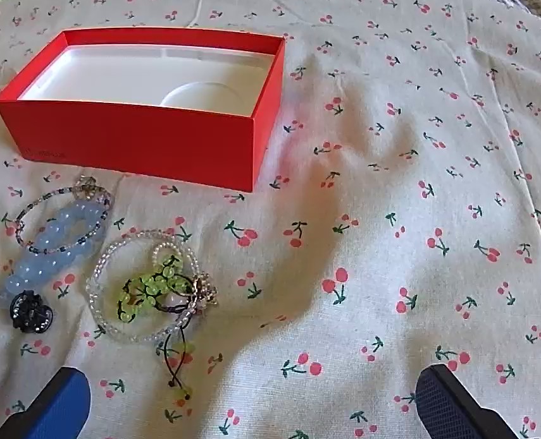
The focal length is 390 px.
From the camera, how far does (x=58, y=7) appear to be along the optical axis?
35.9 centimetres

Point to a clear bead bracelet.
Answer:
[102,293]

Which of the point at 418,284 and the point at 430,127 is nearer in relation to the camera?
the point at 418,284

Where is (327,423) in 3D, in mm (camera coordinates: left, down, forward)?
(-26, 89, 153)

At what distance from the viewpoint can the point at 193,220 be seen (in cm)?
21.7

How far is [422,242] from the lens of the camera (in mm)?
207

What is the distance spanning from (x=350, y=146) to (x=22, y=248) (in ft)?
0.718

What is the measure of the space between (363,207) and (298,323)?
0.239 feet

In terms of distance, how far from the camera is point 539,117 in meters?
0.280

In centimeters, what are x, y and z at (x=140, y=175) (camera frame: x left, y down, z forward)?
(8.2, -2.9, 23.7)

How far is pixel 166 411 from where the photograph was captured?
0.160m

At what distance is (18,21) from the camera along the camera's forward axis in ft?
1.190

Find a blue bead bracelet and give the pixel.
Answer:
[47,256]

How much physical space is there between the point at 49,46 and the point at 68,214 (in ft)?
0.456

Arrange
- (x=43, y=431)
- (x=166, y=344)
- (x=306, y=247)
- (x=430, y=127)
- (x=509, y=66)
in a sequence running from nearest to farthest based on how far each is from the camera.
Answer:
(x=43, y=431)
(x=166, y=344)
(x=306, y=247)
(x=430, y=127)
(x=509, y=66)

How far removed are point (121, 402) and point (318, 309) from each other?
103 millimetres

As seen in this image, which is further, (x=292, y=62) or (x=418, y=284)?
(x=292, y=62)

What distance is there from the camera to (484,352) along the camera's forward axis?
17.2 cm

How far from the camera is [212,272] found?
20.0cm

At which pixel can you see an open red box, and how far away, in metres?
(140, 132), 0.207 metres
